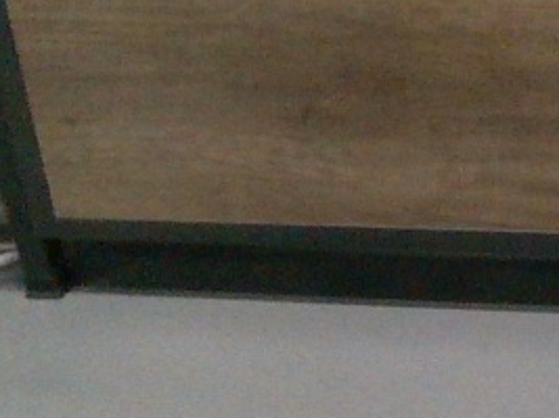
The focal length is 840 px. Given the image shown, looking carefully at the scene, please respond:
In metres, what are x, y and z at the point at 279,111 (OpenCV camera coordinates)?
(0.003, -0.110, 0.981)

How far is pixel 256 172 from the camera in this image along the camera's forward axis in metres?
1.03

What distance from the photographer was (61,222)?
1.13 m

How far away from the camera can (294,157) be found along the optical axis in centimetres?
100.6

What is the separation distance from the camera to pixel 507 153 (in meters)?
0.94

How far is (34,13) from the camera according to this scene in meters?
1.00

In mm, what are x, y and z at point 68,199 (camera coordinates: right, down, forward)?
(-258, -9, 1113)

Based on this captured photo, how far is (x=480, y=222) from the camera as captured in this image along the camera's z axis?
3.231 ft

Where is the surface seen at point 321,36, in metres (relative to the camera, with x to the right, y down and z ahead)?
(0.048, -0.186, 0.925)

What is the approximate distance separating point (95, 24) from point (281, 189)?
10.76 inches

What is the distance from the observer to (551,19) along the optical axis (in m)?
0.85

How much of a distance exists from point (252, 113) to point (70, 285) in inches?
15.22

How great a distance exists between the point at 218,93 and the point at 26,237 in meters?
0.35

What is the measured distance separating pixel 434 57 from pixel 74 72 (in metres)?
0.41

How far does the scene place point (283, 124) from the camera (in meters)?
0.99

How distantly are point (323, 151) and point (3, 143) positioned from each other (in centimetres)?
39.1

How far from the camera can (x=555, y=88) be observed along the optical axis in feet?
2.91
